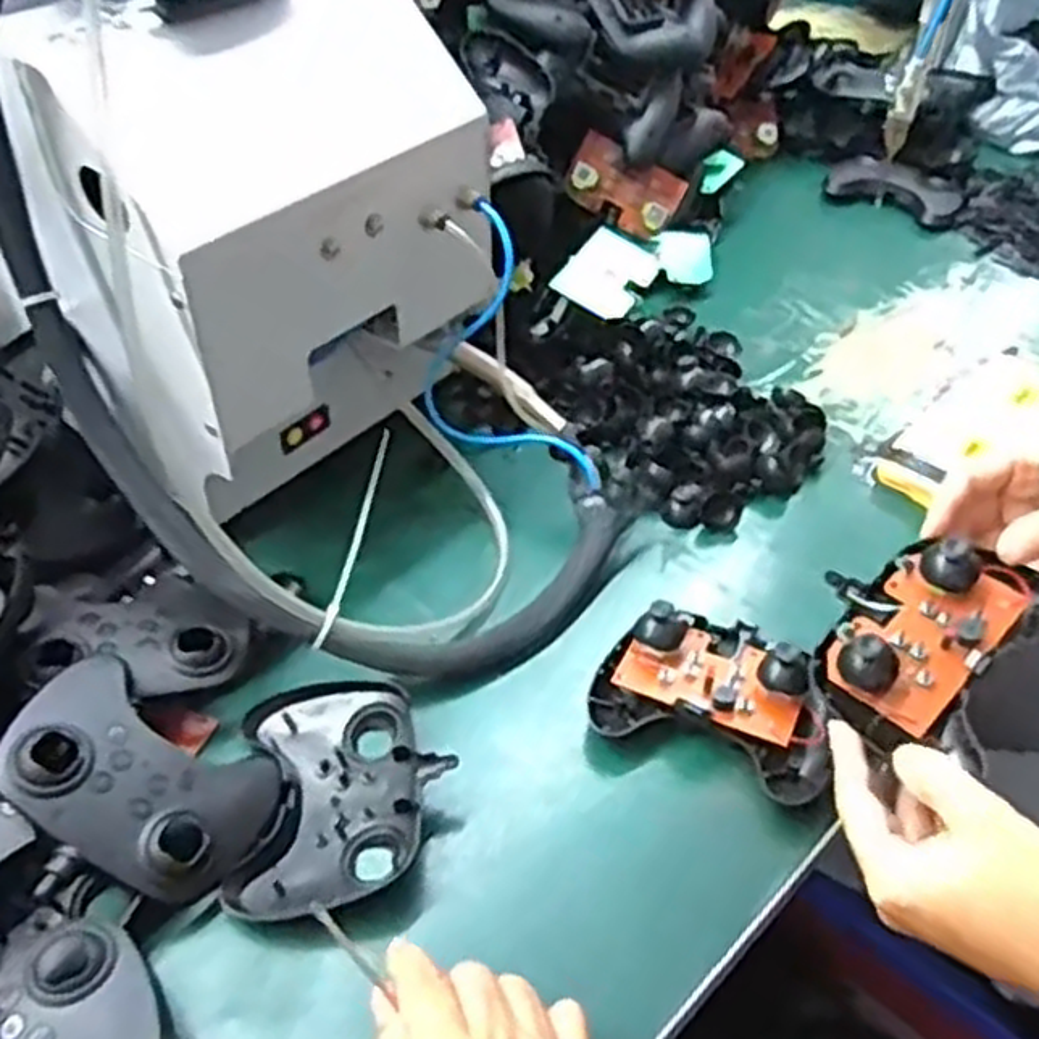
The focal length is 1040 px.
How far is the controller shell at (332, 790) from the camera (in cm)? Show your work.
Opposite edges: (335, 683), (335, 910)
Physical size ≈ 10.9 cm
Size in the image = 910 − 683 = 227 px
Distance from the camera = focal length × physical size ÷ size in the image = 1040 × 10.9 ÷ 227 = 49.9 cm
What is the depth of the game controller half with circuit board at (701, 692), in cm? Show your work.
Opposite edges: (593, 679), (830, 770)
Physical size ≈ 13.1 cm
Size in the image = √((830 − 593)² + (770 − 679)²) = 254 px
Distance from the camera = focal length × physical size ÷ size in the image = 1040 × 13.1 ÷ 254 = 53.6 cm
